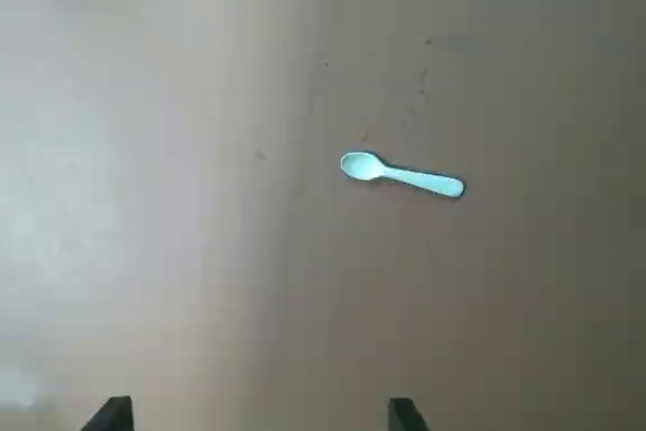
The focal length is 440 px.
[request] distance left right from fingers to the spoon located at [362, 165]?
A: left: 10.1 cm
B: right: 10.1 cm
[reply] B
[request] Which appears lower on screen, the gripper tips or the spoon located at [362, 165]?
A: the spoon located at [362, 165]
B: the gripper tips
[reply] B
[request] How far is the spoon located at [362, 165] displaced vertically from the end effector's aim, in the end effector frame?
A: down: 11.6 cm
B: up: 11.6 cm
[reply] B
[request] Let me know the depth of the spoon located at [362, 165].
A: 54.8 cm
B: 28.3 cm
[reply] A
